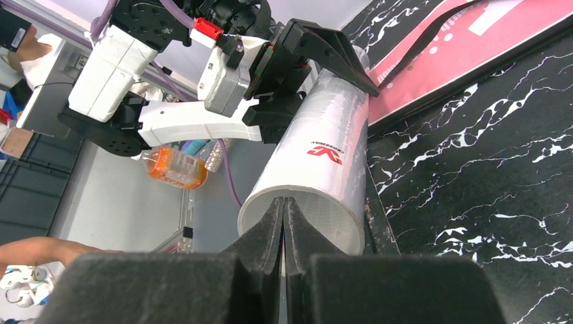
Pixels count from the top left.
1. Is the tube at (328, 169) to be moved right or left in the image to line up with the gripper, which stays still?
left
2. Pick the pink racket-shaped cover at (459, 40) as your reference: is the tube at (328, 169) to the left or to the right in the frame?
left
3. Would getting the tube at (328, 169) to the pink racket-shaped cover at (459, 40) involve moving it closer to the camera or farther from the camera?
farther
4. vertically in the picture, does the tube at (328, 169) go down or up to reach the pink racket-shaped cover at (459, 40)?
up
